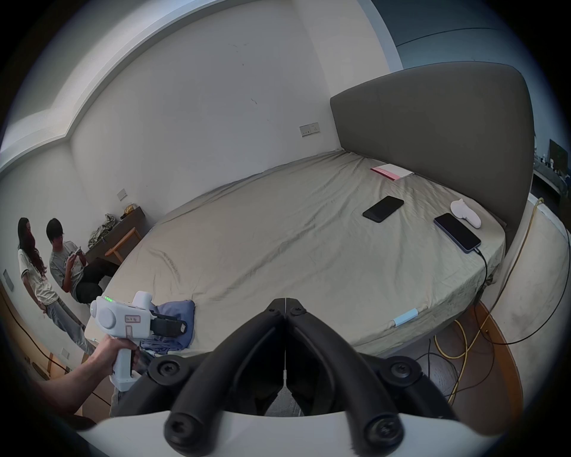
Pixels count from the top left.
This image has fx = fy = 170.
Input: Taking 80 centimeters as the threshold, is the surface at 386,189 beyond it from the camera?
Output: no
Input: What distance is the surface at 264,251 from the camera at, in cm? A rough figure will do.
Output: 52 centimeters
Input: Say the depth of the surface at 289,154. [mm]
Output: 1441 millimeters
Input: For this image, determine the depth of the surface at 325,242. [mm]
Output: 474 millimeters
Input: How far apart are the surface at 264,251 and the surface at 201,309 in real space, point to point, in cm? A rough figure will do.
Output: 25 centimeters
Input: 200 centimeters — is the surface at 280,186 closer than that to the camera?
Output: yes
